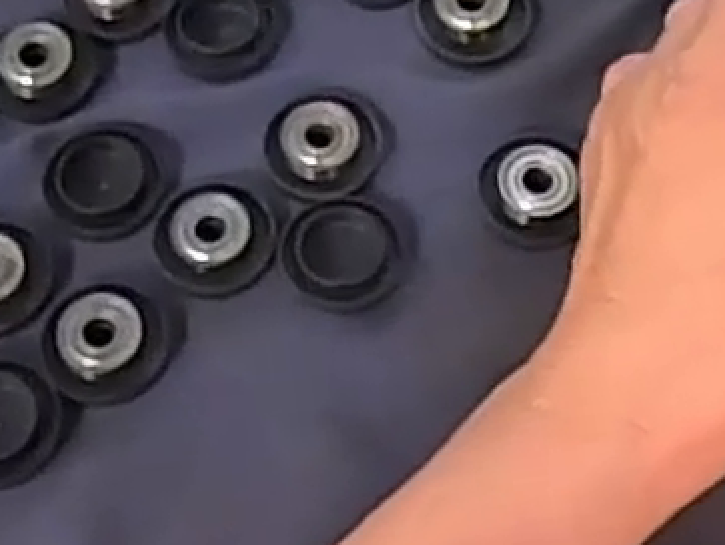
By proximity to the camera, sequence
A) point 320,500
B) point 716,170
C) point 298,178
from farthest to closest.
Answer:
point 298,178
point 320,500
point 716,170

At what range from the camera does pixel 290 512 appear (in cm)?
34.8

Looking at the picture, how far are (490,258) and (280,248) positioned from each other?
57mm

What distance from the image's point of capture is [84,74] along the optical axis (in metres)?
0.404

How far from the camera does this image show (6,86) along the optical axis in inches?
15.77

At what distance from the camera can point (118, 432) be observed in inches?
14.10

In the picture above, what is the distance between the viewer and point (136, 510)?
0.348 m

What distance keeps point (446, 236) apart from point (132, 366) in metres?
0.092

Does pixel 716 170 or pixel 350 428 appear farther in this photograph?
pixel 350 428

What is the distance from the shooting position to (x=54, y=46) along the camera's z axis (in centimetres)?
39.5

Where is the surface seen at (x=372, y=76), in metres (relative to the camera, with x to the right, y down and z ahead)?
(0.003, -0.057, 0.400)

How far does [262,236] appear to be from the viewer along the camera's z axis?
0.377 m

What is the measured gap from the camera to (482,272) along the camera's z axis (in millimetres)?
377

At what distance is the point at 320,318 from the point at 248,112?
6.7cm

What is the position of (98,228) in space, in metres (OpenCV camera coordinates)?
(-0.072, -0.012, 0.379)

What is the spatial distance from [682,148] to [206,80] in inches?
6.47

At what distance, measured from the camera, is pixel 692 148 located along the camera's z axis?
284mm

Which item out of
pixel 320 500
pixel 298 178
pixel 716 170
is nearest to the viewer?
pixel 716 170

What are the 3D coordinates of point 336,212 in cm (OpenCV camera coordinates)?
(-0.7, -1.6, 37.7)

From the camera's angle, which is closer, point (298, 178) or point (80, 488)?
point (80, 488)

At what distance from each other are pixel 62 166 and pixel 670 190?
17.8 centimetres

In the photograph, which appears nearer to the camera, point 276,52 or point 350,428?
point 350,428

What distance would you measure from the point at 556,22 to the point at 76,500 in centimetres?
19.3
